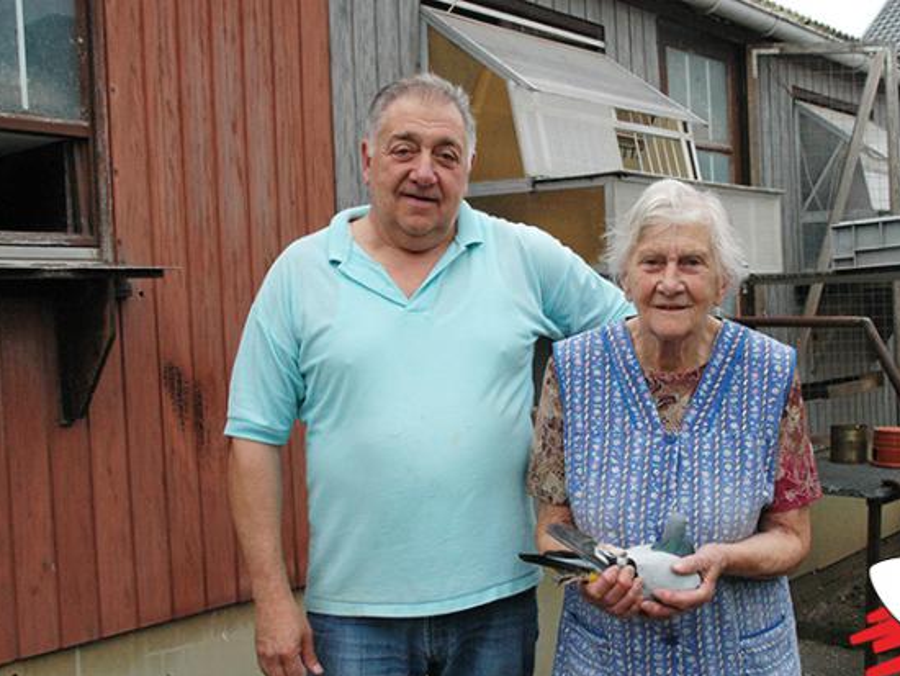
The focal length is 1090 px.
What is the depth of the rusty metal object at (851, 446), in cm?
632.8
